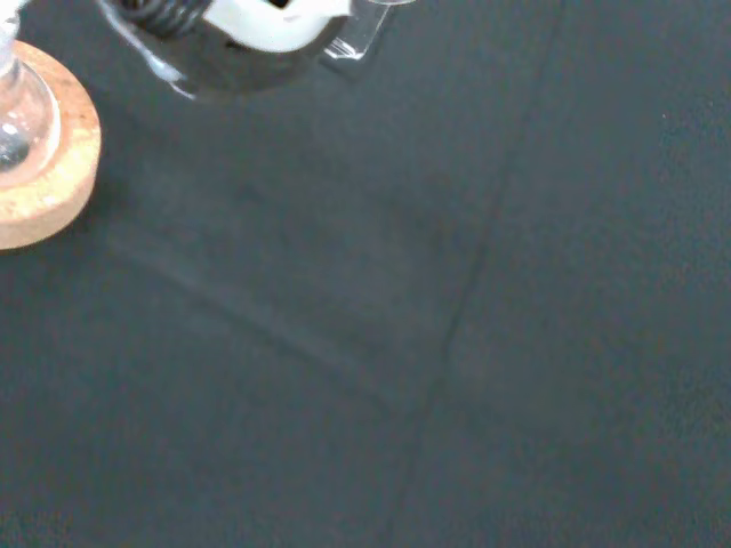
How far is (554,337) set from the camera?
0.382m

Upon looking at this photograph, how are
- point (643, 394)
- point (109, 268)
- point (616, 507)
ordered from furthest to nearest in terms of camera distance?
point (643, 394)
point (616, 507)
point (109, 268)

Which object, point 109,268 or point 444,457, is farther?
point 444,457

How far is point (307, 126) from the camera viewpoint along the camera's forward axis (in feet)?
1.168

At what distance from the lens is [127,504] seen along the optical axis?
0.267 meters

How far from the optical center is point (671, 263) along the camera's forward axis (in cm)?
44.1

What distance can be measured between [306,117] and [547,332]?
6.81 inches

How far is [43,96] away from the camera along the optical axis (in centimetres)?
26.2

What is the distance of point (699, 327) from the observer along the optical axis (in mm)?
434

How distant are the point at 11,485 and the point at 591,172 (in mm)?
352

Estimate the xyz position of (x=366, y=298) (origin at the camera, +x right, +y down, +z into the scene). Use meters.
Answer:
(-0.001, 0.011, 0.339)

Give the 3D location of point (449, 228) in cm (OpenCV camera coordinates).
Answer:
(4.3, -2.5, 37.5)

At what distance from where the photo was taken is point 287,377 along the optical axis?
309 millimetres

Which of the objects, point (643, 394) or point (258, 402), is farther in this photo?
point (643, 394)

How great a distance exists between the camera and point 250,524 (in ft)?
0.930

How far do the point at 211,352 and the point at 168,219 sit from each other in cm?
6.2

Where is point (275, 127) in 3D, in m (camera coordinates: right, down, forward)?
(-0.046, -0.074, 0.347)

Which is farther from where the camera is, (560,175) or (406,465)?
(560,175)

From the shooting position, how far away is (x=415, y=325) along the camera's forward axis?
1.135 ft

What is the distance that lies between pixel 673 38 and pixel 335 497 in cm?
42.1

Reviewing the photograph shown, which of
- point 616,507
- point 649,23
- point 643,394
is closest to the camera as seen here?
point 616,507

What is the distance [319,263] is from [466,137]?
0.127 m

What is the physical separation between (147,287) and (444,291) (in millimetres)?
148
